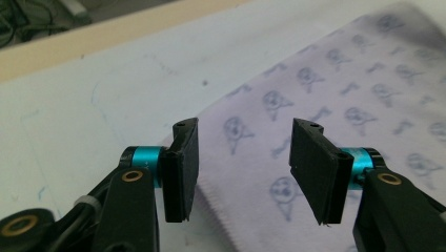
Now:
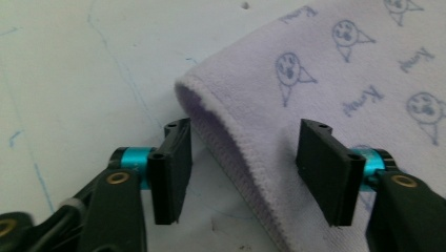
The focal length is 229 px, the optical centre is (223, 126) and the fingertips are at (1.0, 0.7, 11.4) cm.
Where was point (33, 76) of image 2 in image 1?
[52, 145]
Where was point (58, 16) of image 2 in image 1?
[69, 99]
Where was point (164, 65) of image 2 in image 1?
[149, 130]
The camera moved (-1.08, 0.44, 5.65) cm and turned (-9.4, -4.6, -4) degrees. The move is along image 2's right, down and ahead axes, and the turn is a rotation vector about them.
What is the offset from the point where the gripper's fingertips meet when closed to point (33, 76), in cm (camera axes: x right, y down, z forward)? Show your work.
Same point in image 1: (52, 145)
Lens distortion: small
Corrected for the turn = (52, 145) rotated by (9.4, 4.6, 4) degrees = (79, 97)
Disparity in x = 79 - 33 = 46 px
Pixels from centre = 79 - 223 = -144 px
Depth = (focal length * move right - pixels from centre * move ahead) / disparity = (229 * (-1.08) - (-144) * 5.65) / 46 = (-247.32 - (-813.6)) / 46 = 566.28 / 46 = 12.3 cm
Right of the camera = (x - centre x) * depth / focal length = (33 - 223) * 12.3 / 229 = -10.2 cm
Down from the camera = (y - centre y) * depth / focal length = (76 - 126) * 12.3 / 229 = -2.7 cm
Offset = (right, down, depth) - fingertips = (-10.2, -2.7, 12.3) - (1.0, 0.7, 11.4) = (-11.2, -3.4, 0.9) cm
If I closed now, would that point be between the fingertips? no
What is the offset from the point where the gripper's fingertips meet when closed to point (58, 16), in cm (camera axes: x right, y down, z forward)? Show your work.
Same point in image 1: (69, 99)
Lens distortion: small
Corrected for the turn = (69, 99) rotated by (9.4, 4.6, 4) degrees = (93, 52)
Disparity in y = 52 - 16 = 36 px
Pixels from centre = 52 - 126 = -74 px
Depth = (focal length * move down - pixels from centre * move ahead) / disparity = (229 * 0.44 - (-74) * 5.65) / 36 = (100.76 - (-418.1)) / 36 = 518.86 / 36 = 14.4 cm
Right of the camera = (x - centre x) * depth / focal length = (58 - 223) * 14.4 / 229 = -10.4 cm
Down from the camera = (y - centre y) * depth / focal length = (16 - 126) * 14.4 / 229 = -6.9 cm
Offset = (right, down, depth) - fingertips = (-10.4, -6.9, 14.4) - (1.0, 0.7, 11.4) = (-11.4, -7.6, 3.0) cm
If I closed now, would that point be between the fingertips? no
